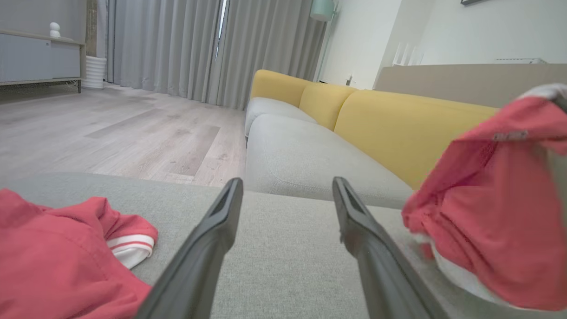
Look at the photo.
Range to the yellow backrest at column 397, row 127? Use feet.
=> 3.4
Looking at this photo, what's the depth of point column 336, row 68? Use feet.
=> 9.0
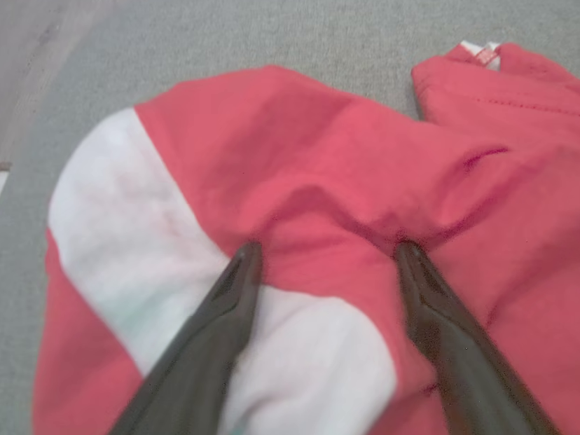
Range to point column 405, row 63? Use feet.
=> 0.5
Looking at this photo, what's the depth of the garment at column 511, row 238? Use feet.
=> 0.3
